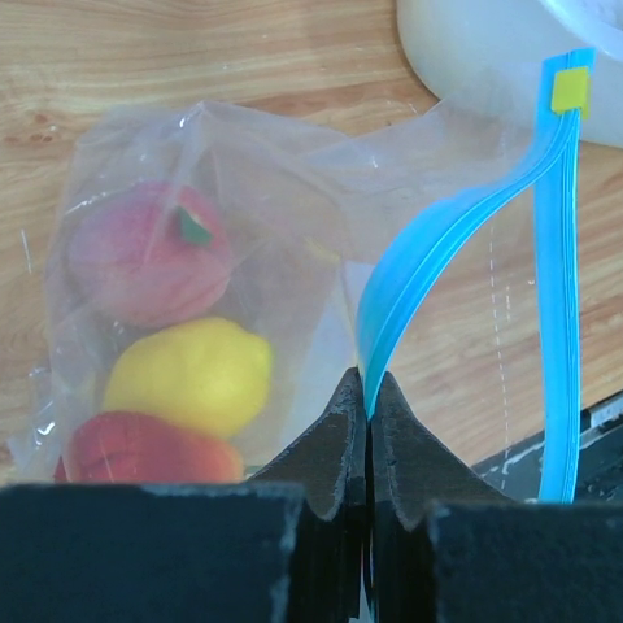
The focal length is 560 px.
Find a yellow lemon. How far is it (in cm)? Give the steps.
Location: (191, 377)
Endpoints: (179, 425), (204, 318)
Span in the image = √((204 − 179)² + (425 − 318)²) = 110 px
Actual span ≈ 5.8 cm
Depth = focal length × actual span / span in the image = 560 × 5.8 / 110 = 29.5 cm
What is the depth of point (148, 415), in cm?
27.7
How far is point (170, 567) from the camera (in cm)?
3.2
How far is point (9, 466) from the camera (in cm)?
28.0
